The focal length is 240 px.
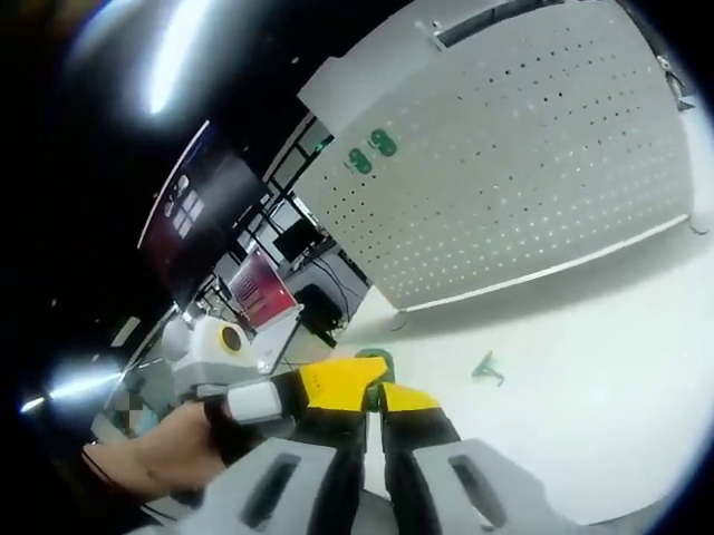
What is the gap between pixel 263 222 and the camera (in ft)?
16.785

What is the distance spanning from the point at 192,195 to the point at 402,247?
65.0 centimetres

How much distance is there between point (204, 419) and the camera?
10.9cm

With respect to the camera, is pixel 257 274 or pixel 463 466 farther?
pixel 257 274

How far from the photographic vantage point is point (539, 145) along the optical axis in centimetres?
21.1

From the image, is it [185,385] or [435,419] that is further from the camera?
[185,385]

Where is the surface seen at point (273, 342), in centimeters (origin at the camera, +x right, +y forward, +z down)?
(-30.2, 66.6, 21.4)

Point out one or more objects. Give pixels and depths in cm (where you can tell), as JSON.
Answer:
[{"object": "white perforated mounting plate", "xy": [524, 156], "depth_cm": 23.1}, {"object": "loose green hook", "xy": [486, 368], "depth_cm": 28.5}, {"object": "white table", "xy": [602, 390]}]

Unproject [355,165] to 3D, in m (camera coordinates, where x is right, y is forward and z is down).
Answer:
(-0.026, 0.350, -0.174)

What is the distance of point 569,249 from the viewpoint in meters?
0.274

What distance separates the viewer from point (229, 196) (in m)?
0.556

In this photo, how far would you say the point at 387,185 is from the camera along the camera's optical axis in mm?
353

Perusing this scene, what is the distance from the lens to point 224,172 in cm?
52.8

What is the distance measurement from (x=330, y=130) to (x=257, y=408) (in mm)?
3108

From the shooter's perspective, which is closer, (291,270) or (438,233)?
(438,233)

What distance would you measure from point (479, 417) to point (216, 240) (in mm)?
765

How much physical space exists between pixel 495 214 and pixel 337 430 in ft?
1.112

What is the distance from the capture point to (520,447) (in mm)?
164
